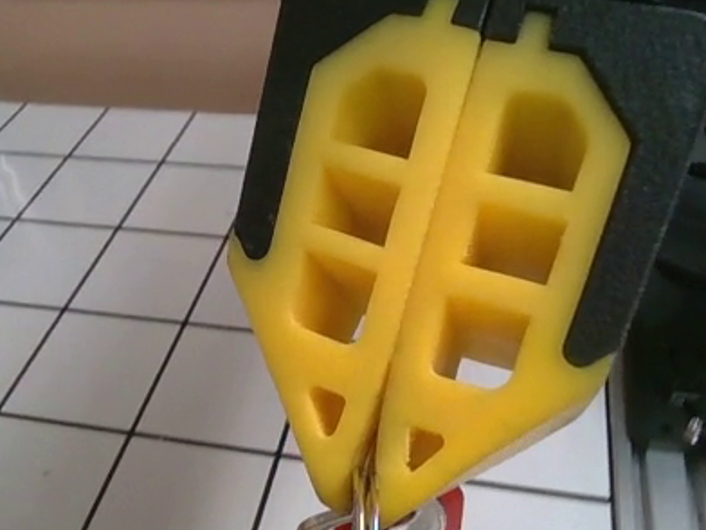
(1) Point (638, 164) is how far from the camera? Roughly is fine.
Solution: 3 inches.
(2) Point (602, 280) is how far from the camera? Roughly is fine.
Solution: 3 inches.
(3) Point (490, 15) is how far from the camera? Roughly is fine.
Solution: 3 inches.
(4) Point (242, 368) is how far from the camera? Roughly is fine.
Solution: 19 inches.
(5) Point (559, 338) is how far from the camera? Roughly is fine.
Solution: 3 inches.
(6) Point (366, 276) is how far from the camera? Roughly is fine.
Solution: 4 inches.
